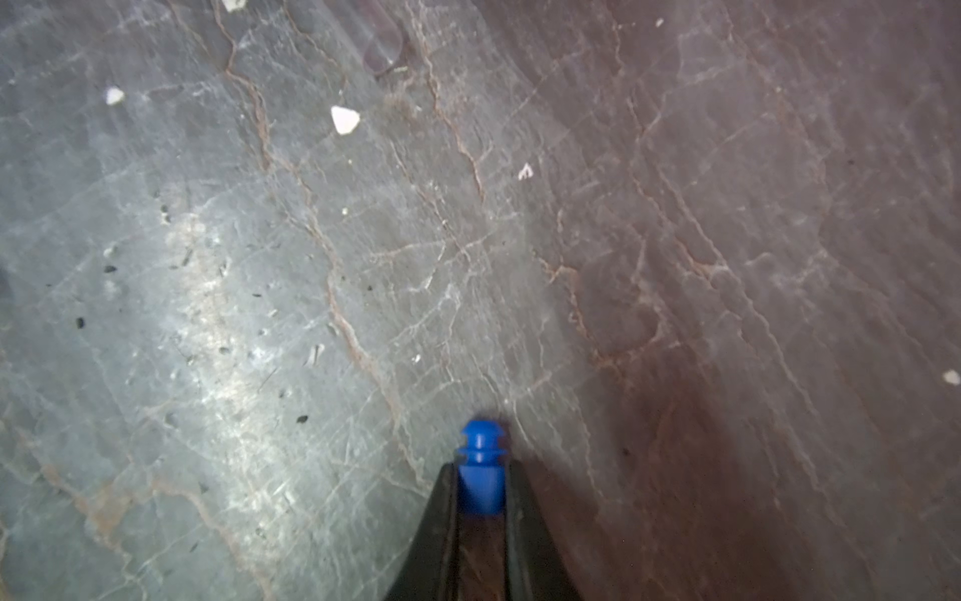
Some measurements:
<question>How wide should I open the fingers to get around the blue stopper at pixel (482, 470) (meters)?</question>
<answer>Looks like 0.012 metres.</answer>
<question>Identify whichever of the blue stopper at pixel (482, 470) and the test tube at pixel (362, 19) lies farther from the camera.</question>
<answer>I think the test tube.</answer>
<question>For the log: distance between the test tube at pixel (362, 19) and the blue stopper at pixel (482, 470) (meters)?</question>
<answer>Straight line: 0.135 metres.</answer>
